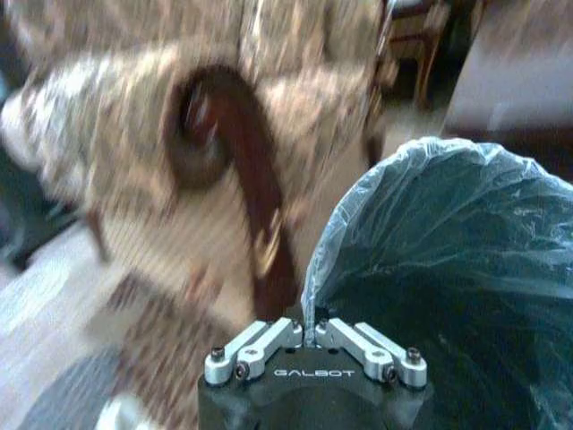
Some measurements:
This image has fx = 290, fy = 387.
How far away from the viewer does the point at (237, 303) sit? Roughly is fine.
0.8 m.

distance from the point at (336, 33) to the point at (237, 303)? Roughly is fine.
0.9 m.

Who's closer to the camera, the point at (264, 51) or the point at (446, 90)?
The point at (264, 51).

